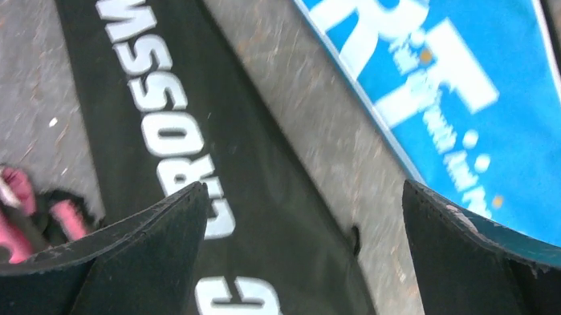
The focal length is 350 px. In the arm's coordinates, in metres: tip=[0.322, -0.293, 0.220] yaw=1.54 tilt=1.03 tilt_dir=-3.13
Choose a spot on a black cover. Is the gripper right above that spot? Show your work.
Black cover: pixel (164, 112)
Going straight down, the gripper lands at: (320, 192)
Error right in the picture: about -0.150 m
Error up in the picture: about 0.077 m
Picture right, in the arm's axes = (cos(yaw), sin(yaw)) = (cos(1.54), sin(1.54)) = (0.031, 1.000)
Picture up, in the arm's axes = (-sin(yaw), cos(yaw)) = (-1.000, 0.031)
Move = error right * picture right + error up * picture up = -0.150 * (0.031, 1.000) + 0.077 * (-1.000, 0.031) = (-0.082, -0.148) m
New position = tip + move = (0.322, -0.293) + (-0.082, -0.148) = (0.240, -0.441) m
Length of the move = sqrt((-0.082)^2 + (-0.148)^2) = 0.169 m
Lined up (within 0.02 m)? 0.169 >= 0.02, so no
